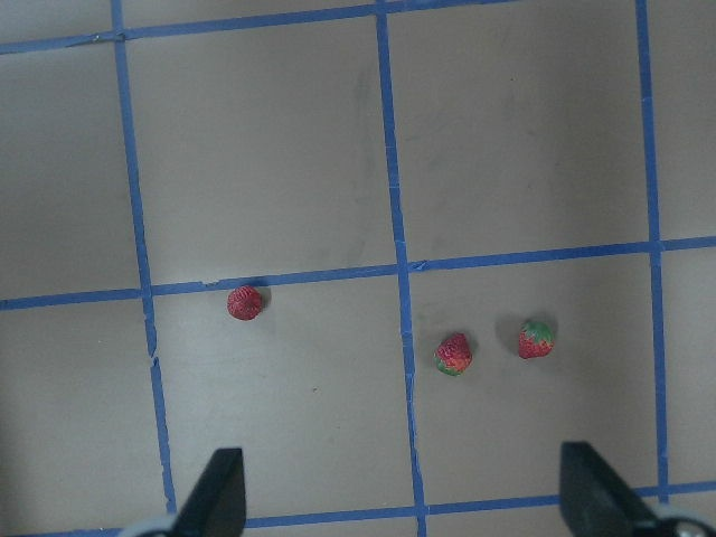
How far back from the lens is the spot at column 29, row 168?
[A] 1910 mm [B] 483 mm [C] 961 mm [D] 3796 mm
B

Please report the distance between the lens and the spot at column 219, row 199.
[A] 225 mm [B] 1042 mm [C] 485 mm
C

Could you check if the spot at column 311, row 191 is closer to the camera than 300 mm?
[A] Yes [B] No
B

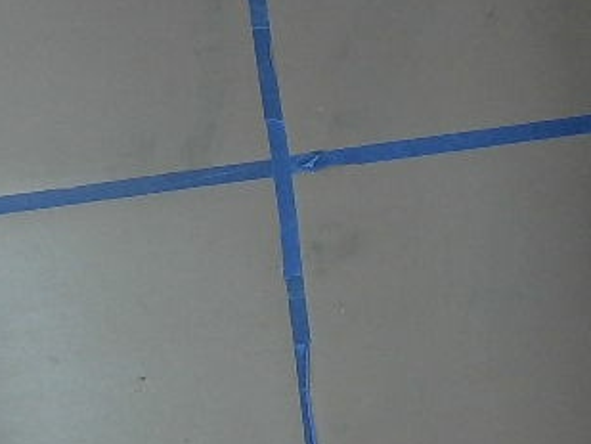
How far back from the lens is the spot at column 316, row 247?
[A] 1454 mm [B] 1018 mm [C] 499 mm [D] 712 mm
C

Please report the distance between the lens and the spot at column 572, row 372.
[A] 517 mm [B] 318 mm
A

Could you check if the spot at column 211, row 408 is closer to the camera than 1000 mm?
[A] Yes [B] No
A

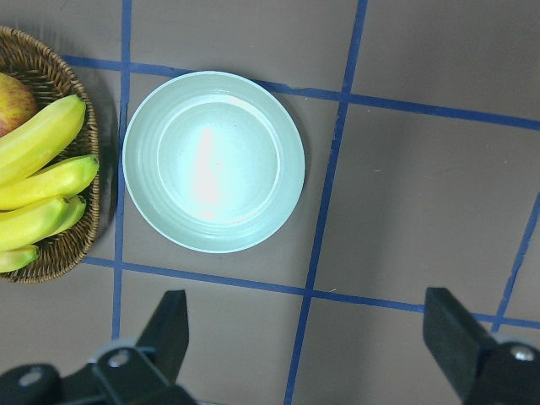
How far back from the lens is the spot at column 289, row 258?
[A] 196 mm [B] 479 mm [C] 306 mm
B

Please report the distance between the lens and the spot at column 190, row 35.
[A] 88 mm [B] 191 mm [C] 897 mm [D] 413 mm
D

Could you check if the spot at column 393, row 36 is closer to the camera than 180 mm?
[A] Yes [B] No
B

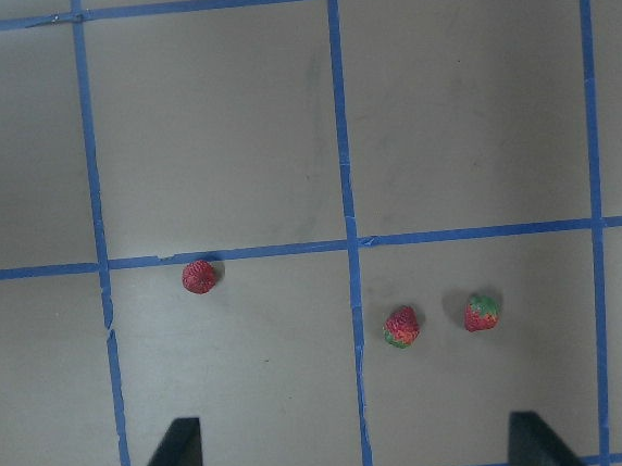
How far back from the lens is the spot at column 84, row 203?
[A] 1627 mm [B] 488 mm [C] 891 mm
B

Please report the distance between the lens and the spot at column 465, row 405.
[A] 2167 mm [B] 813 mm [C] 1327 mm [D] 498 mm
D

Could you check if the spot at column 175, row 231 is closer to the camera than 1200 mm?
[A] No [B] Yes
B

